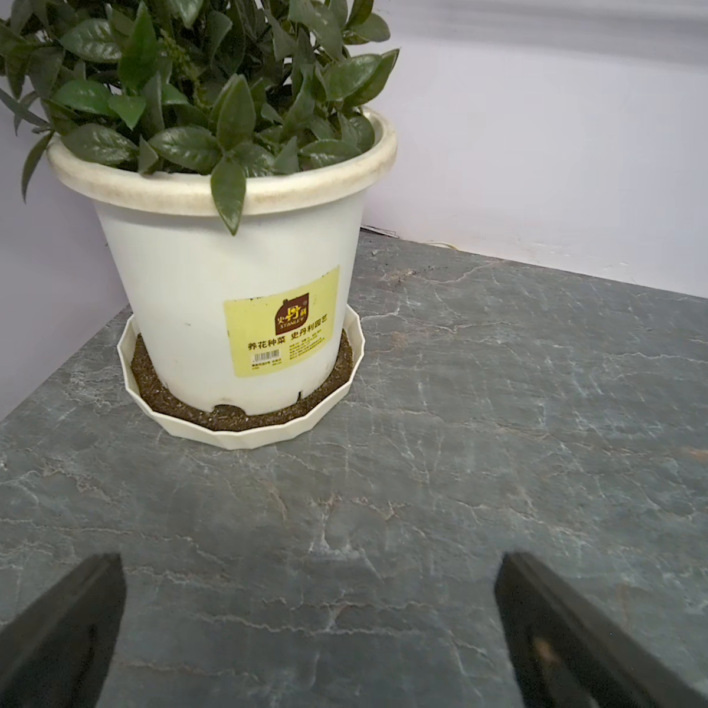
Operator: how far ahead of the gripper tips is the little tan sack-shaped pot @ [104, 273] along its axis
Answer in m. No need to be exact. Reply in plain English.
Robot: I'd need a view that shows the little tan sack-shaped pot, and this one doesn't.
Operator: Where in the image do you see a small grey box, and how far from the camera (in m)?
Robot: I don't see the small grey box anywhere in the frame.
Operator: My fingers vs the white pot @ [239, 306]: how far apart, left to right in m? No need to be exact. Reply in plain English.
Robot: For the white pot @ [239, 306]: 0.03 m to the left.
